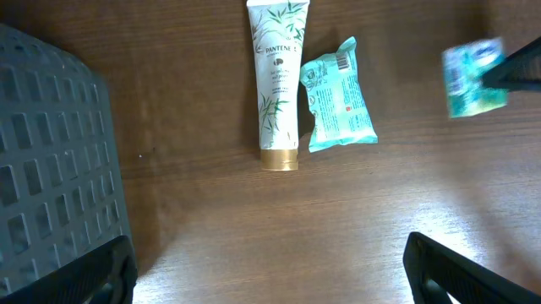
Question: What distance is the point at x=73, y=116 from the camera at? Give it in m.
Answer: 0.275 metres

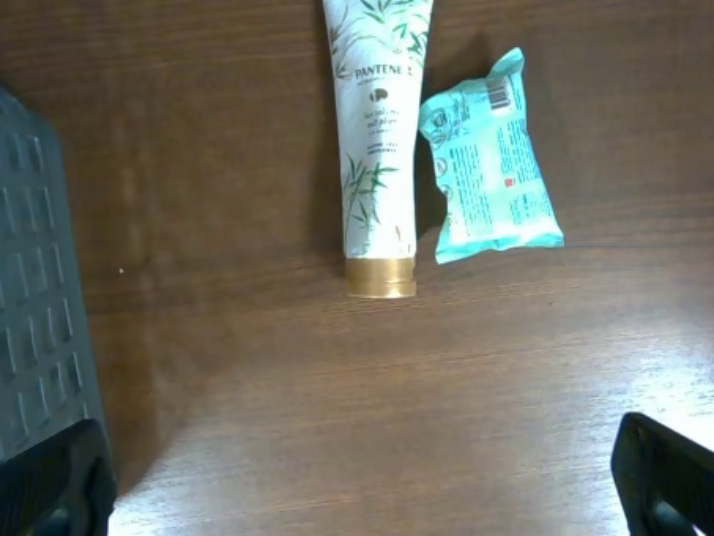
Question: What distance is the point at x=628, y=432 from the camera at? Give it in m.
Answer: 0.090 metres

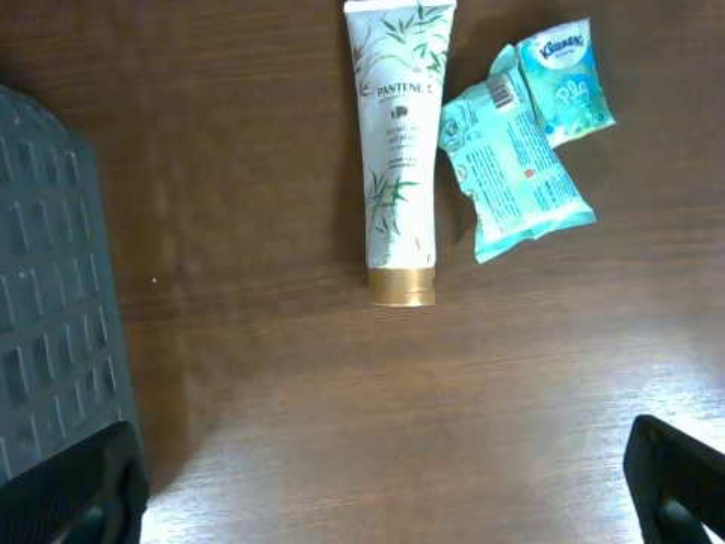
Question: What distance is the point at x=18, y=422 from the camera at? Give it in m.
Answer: 0.248 metres

